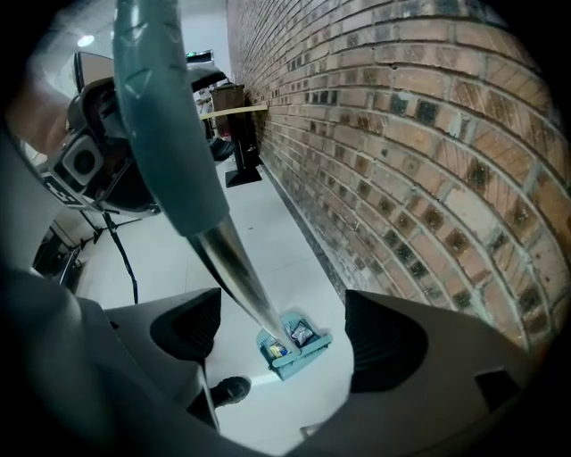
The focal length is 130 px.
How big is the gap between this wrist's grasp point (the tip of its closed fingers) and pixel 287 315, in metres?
0.53

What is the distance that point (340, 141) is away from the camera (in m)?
0.38

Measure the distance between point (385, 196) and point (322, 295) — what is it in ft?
1.77

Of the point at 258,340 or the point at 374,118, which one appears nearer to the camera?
the point at 374,118

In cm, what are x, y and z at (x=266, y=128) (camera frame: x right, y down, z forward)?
(-13.7, -90.2, 108.0)

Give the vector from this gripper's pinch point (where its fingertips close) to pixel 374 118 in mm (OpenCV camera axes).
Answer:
(235, -319, 130)

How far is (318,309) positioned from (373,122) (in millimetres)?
732

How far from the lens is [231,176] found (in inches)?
58.06

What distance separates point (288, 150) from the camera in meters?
0.78

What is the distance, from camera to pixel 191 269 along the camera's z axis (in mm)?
724

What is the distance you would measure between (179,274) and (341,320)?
3.069ft

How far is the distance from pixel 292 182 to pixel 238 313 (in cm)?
82.7

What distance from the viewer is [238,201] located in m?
1.18

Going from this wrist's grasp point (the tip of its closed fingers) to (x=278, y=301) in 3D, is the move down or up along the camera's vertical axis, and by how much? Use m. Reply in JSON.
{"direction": "down", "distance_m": 0.311}

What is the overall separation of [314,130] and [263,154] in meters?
1.10

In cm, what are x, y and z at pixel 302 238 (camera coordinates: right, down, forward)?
(13.5, 7.8, 86.5)

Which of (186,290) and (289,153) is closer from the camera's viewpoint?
(186,290)

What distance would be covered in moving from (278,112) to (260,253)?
920 millimetres

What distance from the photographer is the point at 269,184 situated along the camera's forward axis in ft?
4.44

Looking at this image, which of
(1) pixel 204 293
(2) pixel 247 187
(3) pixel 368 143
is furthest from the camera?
(2) pixel 247 187

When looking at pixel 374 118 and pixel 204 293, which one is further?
pixel 374 118

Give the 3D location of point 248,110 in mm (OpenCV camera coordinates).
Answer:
(-261, -932, 863)

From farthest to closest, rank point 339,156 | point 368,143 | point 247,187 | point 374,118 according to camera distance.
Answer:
point 247,187 > point 339,156 > point 368,143 > point 374,118

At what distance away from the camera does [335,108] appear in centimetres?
33.5

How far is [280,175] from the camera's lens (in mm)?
1072

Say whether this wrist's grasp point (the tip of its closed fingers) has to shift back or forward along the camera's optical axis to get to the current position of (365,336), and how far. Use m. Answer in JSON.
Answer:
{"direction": "back", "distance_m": 0.052}

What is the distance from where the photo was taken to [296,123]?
1.922ft
